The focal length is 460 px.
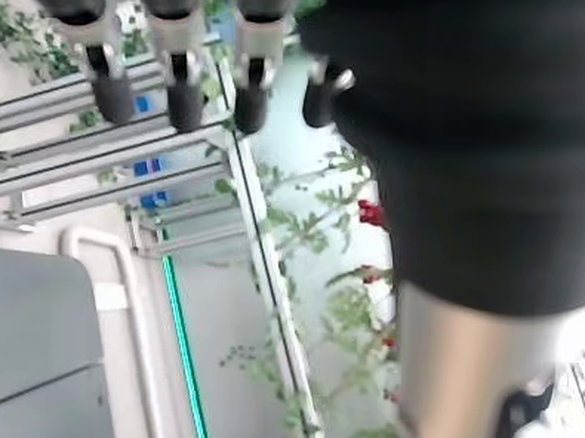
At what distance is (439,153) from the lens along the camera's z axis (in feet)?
0.220

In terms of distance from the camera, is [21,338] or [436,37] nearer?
[436,37]

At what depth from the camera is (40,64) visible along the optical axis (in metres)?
1.463

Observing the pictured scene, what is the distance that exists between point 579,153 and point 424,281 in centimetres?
3.0

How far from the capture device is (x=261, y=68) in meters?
0.154

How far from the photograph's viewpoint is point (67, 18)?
11.2 centimetres

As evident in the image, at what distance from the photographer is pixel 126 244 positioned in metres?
1.601

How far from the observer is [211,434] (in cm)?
165.3

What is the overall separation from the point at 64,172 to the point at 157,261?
1.048 meters

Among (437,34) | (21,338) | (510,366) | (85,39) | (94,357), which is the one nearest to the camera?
(437,34)

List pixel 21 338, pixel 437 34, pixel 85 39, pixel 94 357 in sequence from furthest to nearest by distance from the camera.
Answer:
pixel 94 357
pixel 21 338
pixel 85 39
pixel 437 34

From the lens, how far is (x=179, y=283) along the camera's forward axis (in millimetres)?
1849

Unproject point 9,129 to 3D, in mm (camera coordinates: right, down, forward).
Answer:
(-580, -184, 920)

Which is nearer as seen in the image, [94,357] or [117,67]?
[117,67]

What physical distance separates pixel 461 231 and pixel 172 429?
1654 millimetres

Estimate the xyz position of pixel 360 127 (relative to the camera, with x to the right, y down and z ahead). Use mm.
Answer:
(11, -14, 76)

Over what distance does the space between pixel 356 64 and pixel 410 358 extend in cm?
5.7

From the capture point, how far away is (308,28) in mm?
75

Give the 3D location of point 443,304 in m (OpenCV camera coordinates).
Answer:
(0.026, 0.015, 0.081)

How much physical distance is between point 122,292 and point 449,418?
1560mm

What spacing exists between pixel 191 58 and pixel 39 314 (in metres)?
0.396

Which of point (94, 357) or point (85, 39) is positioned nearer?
point (85, 39)

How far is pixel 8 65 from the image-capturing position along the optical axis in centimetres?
128.0
